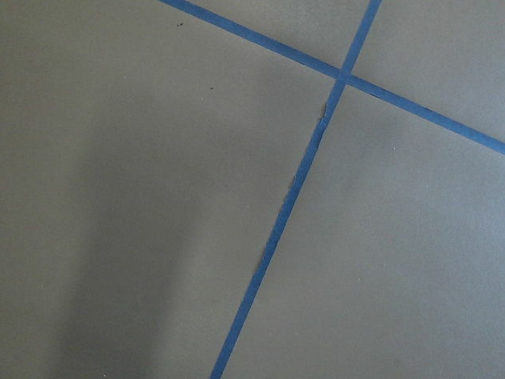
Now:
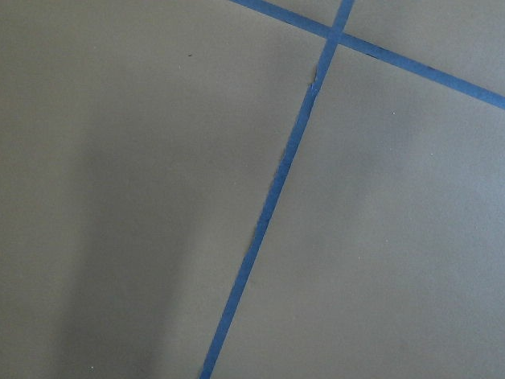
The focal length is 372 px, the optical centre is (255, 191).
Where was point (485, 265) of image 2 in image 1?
[473, 290]
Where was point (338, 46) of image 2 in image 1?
[346, 86]
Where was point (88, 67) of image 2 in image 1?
[117, 95]
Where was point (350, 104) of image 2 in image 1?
[355, 138]
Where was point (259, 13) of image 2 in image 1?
[276, 53]
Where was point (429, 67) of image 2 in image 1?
[426, 108]
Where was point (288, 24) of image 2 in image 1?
[301, 65]
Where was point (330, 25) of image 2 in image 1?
[340, 67]
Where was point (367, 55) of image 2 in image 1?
[371, 95]
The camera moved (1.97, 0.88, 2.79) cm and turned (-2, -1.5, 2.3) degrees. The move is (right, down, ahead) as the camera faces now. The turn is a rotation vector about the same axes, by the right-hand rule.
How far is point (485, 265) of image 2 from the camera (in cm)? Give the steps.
Same point in image 1: (473, 290)
Lens distortion: small
Without the rotation = (473, 290) rotated by (2, 1.5, -2.3) degrees = (488, 269)
Disparity in y = 269 - 265 = 4 px, too small to triangulate
Depth by eye ~ 33.4 cm
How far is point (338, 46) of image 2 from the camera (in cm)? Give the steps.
Same point in image 1: (346, 86)
Lens distortion: small
Without the rotation = (346, 86) rotated by (2, 1.5, -2.3) degrees = (353, 67)
Disparity in y = 67 - 46 = 21 px
Pixels from centre = 67 - 191 = -124 px
Depth = (focal length * move down - pixels from centre * move ahead) / disparity = (372 * 0.88 - (-124) * 2.79) / 21 = (327.36 - (-345.96)) / 21 = 673.32 / 21 = 32.1 cm
